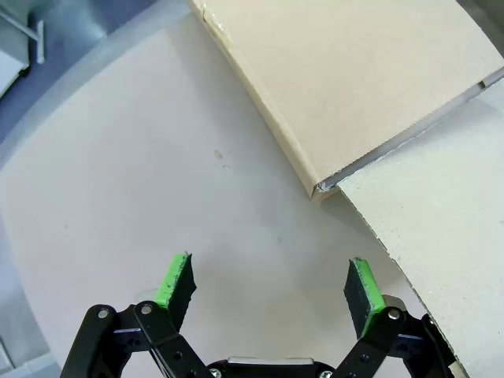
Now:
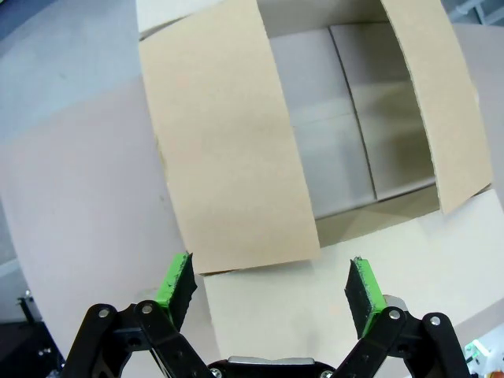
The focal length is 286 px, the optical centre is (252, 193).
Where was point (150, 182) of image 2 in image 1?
[223, 128]
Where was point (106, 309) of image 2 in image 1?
on the gripper
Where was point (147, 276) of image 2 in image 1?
[248, 276]
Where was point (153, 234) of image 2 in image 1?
[244, 202]
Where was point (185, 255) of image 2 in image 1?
on the gripper
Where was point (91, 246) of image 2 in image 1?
[150, 252]
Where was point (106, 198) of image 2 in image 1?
[162, 170]
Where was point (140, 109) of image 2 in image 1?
[187, 50]
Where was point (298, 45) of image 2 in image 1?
out of view
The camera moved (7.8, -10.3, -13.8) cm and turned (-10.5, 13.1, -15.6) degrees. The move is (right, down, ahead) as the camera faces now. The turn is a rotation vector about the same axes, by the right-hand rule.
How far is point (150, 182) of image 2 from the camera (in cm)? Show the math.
Match in image 1: (223, 128)
Lens distortion: small
Without the rotation = (223, 128) rotated by (10.5, -13.1, 15.6) degrees = (179, 50)
Parallax in y = 50 - 182 = -132 px
Pixels from centre = 50 - 193 = -143 px
Depth = (focal length * move down - pixels from centre * move ahead) / parallax = (286 * (-10.3) - (-143) * (-13.8)) / (-132) = (-2945.8 - 1973.4) / (-132) = -4919.2 / (-132) = 37.3 cm
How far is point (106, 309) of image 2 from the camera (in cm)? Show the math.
Match in image 1: it moves with the camera, so can't triangulate
Depth: about 9.2 cm
